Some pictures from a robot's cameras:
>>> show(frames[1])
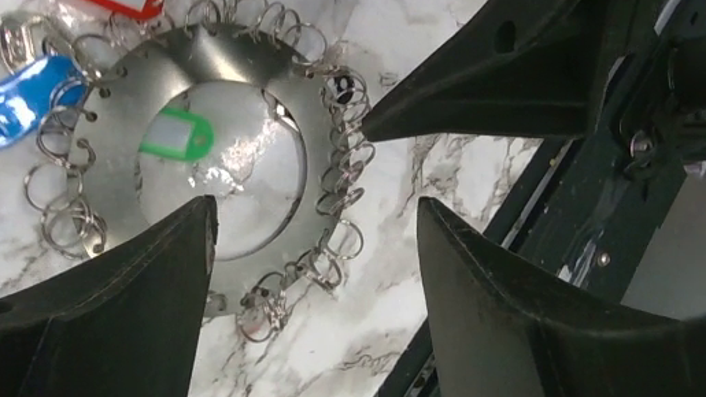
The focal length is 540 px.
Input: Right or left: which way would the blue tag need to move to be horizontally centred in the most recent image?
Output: Right.
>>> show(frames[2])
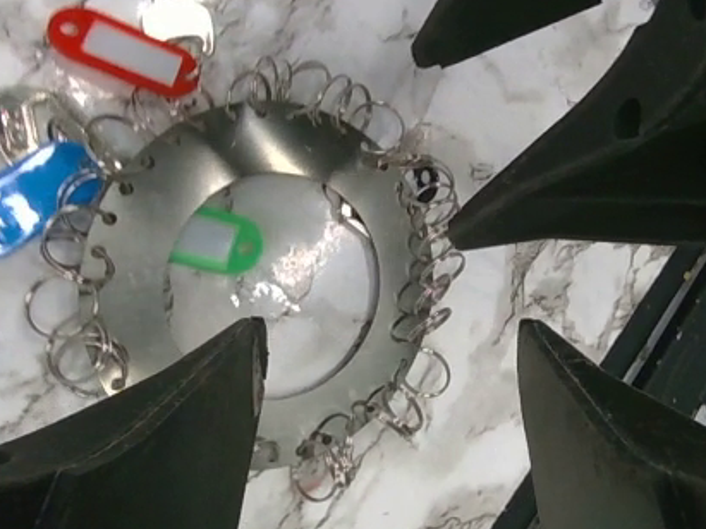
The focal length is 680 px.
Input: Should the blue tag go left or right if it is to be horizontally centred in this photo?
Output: Right.
